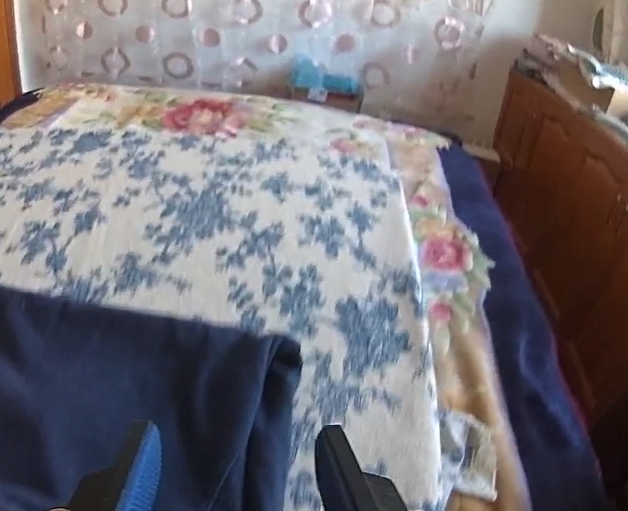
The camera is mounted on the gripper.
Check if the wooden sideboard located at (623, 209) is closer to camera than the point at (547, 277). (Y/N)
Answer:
Y
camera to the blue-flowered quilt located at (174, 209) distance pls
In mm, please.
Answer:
374 mm
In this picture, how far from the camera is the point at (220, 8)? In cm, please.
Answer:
188.1 cm
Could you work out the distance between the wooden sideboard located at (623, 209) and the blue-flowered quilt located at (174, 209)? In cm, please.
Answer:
130.4 cm
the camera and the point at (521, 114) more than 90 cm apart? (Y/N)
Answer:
Y
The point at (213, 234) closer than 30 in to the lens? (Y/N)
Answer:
Y
